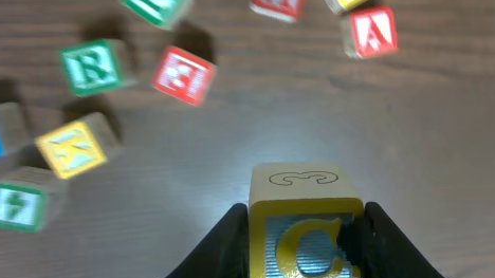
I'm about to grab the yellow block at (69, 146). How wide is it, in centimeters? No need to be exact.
3 cm
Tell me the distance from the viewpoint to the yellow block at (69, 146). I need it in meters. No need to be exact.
0.21 m
